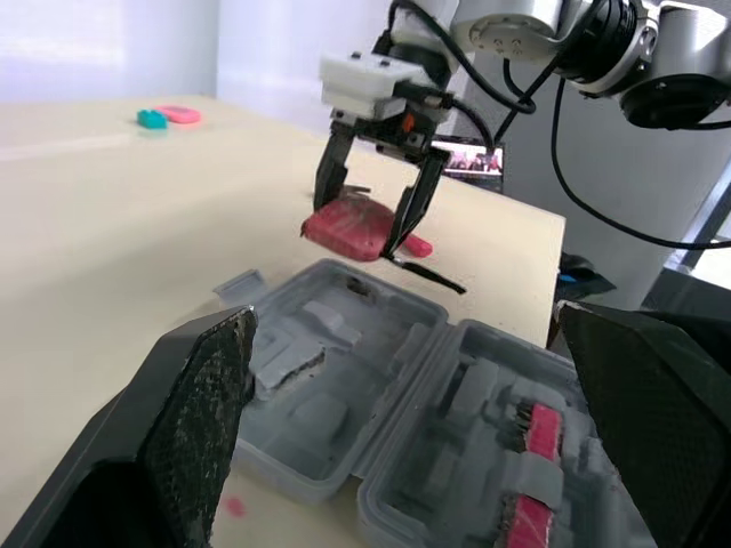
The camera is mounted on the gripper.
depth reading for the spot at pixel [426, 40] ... 27.1cm
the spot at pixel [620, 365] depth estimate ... 7.9cm
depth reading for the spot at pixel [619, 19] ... 28.5cm
